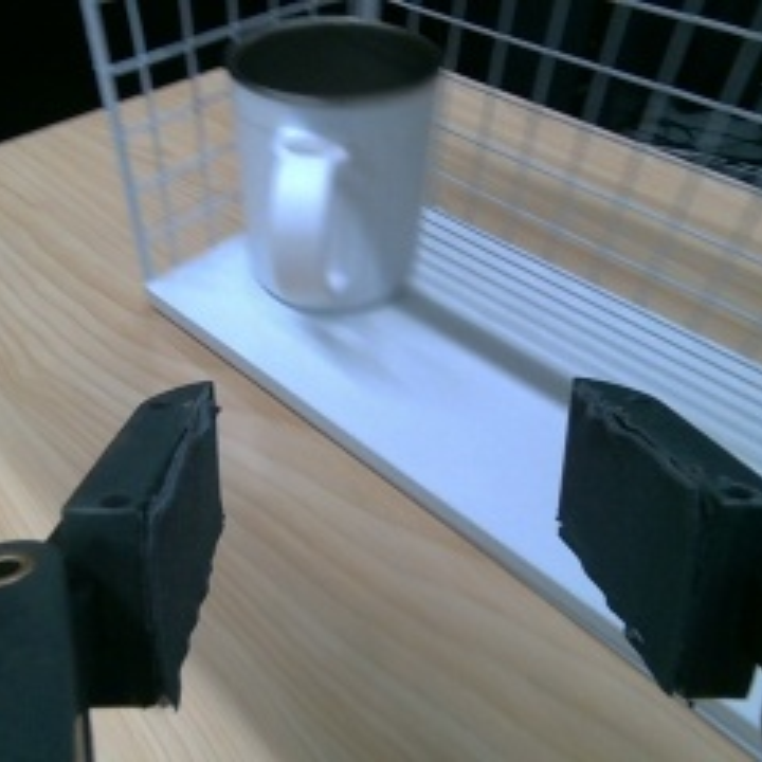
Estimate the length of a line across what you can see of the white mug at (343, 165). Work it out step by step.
Physical size ≈ 7.5 cm
Edges: (241, 154), (424, 174)
Size in the image = √((424 - 241)² + (174 - 154)²) = 184 px
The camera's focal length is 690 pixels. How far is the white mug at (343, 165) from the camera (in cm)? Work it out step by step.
Depth = focal length × physical size / size in the image = 690 × 7.5 / 184 = 28.1 cm
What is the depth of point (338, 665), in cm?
22.2
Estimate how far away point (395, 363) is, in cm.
30.1
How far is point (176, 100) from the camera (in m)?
0.505
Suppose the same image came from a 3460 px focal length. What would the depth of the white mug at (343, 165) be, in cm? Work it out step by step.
Depth = focal length × physical size / size in the image = 3460 × 7.5 / 184 = 141.0 cm
